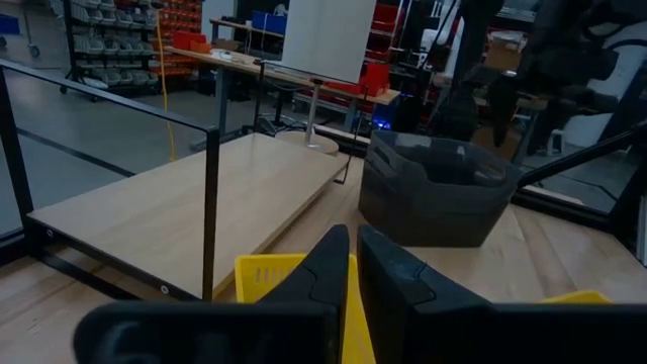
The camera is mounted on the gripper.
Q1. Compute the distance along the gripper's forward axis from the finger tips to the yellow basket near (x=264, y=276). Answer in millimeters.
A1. 153

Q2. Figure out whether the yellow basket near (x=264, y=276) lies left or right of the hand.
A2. left

